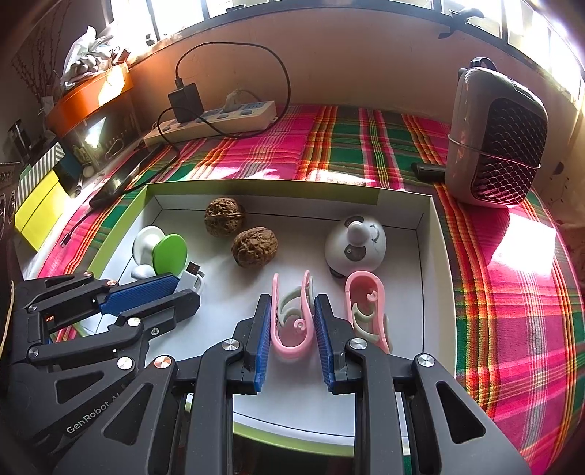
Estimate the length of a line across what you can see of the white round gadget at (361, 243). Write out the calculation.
Real size ≈ 3.9 cm
Opposite edges: (324, 251), (385, 238)
Size in pixels = sqrt((385 - 324)^2 + (251 - 238)^2) = 62 px
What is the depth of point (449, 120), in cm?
28.6
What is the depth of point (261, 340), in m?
0.083
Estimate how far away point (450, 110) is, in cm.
27.0
